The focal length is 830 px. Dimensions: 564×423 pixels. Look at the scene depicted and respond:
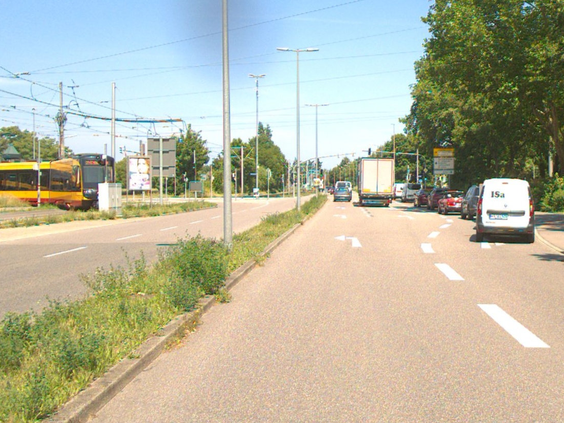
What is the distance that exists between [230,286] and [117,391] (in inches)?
232

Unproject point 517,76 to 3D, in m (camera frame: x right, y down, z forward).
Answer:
(14.44, -7.92, 49.65)

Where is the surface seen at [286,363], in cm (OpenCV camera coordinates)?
(5, 126, 730)

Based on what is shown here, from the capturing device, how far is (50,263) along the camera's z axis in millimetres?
18472

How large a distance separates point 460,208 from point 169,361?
41.7 meters

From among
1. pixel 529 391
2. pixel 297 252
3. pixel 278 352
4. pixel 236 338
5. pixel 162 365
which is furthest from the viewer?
pixel 297 252

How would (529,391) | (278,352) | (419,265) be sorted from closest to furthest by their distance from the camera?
1. (529,391)
2. (278,352)
3. (419,265)

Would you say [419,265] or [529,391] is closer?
[529,391]

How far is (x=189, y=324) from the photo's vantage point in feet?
29.3

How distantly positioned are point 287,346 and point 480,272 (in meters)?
8.16

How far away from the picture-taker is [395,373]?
6.92 metres

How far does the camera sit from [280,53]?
1825 inches

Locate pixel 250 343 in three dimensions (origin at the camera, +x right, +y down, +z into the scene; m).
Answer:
(-0.31, 1.25, 8.39)

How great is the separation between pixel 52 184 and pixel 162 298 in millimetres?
56686

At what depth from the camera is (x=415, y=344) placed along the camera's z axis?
8.23m

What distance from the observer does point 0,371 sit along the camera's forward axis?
21.6 ft

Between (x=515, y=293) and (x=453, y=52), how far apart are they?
4107 centimetres

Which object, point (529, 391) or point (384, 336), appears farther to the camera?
point (384, 336)

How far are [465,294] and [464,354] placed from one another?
4486mm

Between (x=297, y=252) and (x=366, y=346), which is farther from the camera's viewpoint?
(x=297, y=252)

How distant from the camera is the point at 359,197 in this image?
245 feet

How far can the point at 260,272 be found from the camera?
15.1 metres

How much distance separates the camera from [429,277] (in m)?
14.5
